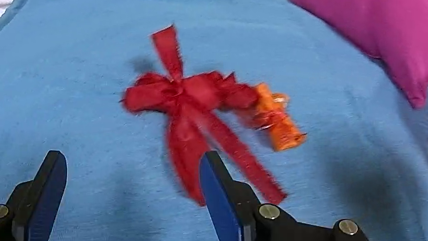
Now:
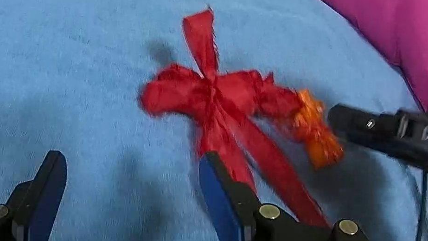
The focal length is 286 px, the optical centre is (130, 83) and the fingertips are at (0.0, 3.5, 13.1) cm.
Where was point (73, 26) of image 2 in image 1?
[70, 49]
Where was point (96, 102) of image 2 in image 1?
[88, 107]
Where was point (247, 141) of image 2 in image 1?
[212, 131]
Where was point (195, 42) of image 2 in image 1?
[163, 52]
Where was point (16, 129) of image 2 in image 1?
[23, 135]
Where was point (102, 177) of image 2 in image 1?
[93, 171]
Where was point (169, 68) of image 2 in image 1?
[145, 75]
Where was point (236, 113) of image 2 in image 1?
[201, 108]
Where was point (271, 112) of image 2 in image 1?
[232, 105]
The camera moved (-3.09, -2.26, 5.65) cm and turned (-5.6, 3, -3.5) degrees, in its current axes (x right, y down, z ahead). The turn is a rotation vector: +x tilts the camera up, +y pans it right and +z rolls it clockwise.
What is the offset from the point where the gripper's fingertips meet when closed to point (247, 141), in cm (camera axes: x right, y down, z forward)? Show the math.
Match in image 1: (212, 131)
Lens distortion: too large to triangulate
Estimated depth ≈ 19.8 cm
Right of the camera ≈ 8.8 cm
Down from the camera ≈ 4.4 cm
From the fingertips = (right, down, depth) - fingertips = (8.8, 4.4, 19.8) - (0.0, 3.5, 13.1) = (8.8, 0.9, 6.7) cm
Would the fingertips close on that exact spot? no
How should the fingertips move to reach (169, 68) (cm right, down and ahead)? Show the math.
Match in image 1: (145, 75)
Lens distortion: small
Corrected for the turn = (145, 75) rotated by (5.6, -3, 3.5) degrees = (131, 47)
Parallax in x = 131 - 169 = -38 px
Pixels from centre = 131 - 130 = 1 px
Depth = (focal length * move right - pixels from centre * move ahead) / parallax = (286 * (-3.09) - 1 * 5.65) / (-38) = (-883.74 - 5.65) / (-38) = -889.39 / (-38) = 23.4 cm
Right of the camera = (x - centre x) * depth / focal length = (169 - 130) * 23.4 / 286 = 3.2 cm
Down from the camera = (y - centre y) * depth / focal length = (68 - 83) * 23.4 / 286 = -1.2 cm
From the fingertips = (right, down, depth) - fingertips = (3.2, -1.2, 23.4) - (0.0, 3.5, 13.1) = (3.2, -4.7, 10.3) cm
Would the fingertips close on that exact spot? no
